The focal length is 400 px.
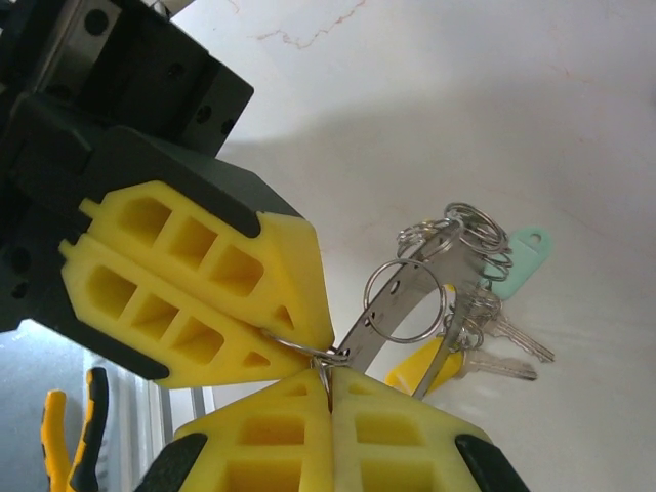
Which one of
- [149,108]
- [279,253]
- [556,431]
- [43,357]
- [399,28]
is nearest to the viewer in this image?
[279,253]

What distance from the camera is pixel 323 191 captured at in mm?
302

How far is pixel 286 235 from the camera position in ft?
0.317

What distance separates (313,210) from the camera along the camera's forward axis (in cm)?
29.9

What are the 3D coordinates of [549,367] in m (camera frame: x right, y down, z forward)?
(0.112, 0.061, 0.200)

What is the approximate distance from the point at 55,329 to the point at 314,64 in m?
0.325

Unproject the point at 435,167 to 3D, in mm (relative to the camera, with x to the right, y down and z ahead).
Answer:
(73, -52, 269)

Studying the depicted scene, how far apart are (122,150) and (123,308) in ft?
0.125

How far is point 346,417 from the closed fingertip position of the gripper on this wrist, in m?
0.025

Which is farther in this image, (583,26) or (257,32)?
(257,32)

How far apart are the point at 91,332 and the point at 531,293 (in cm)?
20.6

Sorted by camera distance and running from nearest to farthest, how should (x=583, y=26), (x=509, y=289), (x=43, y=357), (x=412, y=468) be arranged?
(x=412, y=468), (x=509, y=289), (x=583, y=26), (x=43, y=357)

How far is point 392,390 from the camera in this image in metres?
0.080

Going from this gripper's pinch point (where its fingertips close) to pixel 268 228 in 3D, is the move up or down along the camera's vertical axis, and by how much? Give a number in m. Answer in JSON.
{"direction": "up", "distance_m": 0.038}

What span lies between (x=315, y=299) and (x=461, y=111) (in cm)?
22.5

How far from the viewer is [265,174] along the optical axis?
0.333m

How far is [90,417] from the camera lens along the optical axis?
0.293m

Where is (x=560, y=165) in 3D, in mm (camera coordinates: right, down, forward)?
(137, -47, 234)

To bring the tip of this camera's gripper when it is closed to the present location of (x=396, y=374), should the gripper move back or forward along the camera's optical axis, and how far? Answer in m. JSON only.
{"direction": "forward", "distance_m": 0.130}

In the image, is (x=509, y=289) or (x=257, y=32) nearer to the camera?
(x=509, y=289)

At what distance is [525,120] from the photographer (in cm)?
25.3

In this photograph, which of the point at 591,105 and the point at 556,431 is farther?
the point at 591,105

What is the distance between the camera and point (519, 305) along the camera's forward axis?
216 mm

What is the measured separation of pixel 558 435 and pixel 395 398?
6.33 inches

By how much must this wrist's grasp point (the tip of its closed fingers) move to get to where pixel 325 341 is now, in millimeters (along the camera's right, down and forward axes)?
(-2, -9, 9)

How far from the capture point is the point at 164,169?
0.088 meters

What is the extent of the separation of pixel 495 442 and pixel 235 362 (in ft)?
0.532
